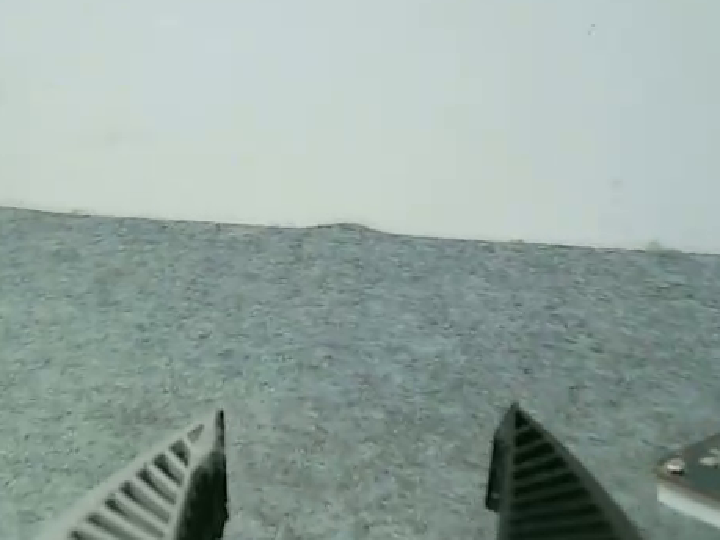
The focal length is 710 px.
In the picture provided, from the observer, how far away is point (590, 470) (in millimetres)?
293

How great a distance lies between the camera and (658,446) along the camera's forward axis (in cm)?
30.5

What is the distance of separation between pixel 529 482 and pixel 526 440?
1.3 centimetres

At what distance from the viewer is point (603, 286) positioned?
1.347ft

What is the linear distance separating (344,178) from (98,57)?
168 millimetres

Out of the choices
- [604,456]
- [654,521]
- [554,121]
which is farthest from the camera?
[554,121]

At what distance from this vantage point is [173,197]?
0.472 meters

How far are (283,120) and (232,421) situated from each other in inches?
7.93

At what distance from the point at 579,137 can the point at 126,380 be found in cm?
28.2

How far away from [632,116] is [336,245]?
18.2cm

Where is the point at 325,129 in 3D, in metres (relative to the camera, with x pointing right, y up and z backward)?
(-0.021, 0.085, -0.435)

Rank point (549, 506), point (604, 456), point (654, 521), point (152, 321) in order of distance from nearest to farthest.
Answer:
point (549, 506)
point (654, 521)
point (604, 456)
point (152, 321)

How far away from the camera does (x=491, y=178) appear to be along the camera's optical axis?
17.19 inches

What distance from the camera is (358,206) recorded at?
0.457 metres

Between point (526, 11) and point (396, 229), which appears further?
point (396, 229)

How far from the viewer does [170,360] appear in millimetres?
348

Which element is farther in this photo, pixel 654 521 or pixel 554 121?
pixel 554 121

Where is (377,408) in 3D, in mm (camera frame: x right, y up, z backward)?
(8, -63, -321)

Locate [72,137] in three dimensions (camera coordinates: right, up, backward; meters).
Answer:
(-0.189, 0.087, -0.458)

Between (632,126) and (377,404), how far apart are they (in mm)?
218

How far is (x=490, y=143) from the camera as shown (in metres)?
0.426

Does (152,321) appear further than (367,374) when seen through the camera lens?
Yes

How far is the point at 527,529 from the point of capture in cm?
9.6
